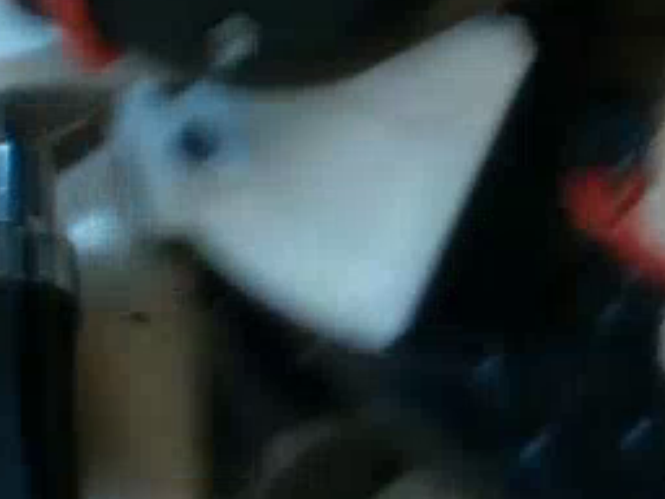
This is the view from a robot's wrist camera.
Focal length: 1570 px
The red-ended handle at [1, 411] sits 10.9 in from the camera.
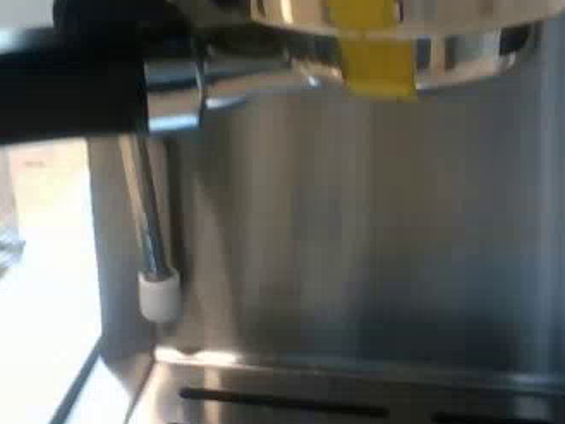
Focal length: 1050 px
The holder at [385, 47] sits 7.9 in from the camera.
